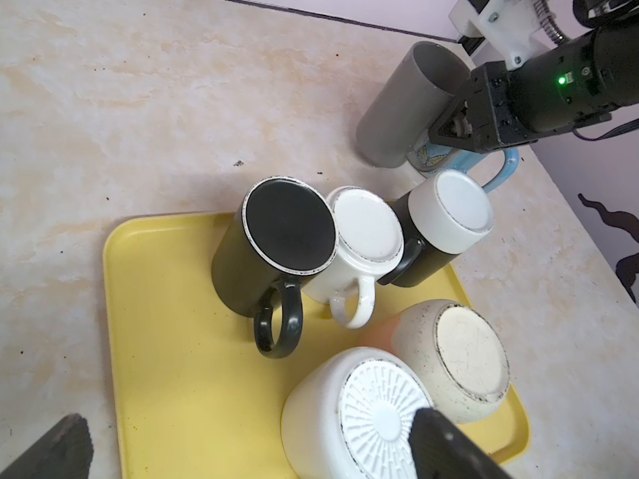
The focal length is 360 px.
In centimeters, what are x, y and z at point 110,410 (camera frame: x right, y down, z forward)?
(-15.4, 11.8, 24.1)

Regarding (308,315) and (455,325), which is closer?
(455,325)

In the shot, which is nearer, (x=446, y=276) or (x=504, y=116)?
(x=504, y=116)

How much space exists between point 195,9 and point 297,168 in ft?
0.904

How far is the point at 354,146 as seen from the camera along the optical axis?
506 mm

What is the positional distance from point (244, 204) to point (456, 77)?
0.310 metres

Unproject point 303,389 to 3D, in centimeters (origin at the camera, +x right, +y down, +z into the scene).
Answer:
(-1.5, 10.5, 27.4)

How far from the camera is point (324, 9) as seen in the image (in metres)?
0.659

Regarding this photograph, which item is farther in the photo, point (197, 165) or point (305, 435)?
point (197, 165)

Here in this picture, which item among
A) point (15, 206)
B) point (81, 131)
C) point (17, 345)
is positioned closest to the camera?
point (17, 345)

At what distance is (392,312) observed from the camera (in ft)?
1.339

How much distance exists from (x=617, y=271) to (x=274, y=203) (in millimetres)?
683

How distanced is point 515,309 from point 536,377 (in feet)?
0.249

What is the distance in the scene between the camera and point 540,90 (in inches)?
12.36

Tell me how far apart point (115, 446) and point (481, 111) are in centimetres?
37.8

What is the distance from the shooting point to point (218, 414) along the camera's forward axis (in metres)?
0.276

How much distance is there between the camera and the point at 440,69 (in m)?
0.445

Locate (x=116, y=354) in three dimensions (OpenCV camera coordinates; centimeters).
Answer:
(-15.7, 8.4, 25.5)

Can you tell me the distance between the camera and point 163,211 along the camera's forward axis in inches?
12.91

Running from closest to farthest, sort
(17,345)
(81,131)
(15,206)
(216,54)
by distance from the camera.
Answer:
(17,345), (15,206), (81,131), (216,54)

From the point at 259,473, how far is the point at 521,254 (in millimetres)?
452

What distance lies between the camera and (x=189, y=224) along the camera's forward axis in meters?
0.329

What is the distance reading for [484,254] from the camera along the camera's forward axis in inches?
20.68
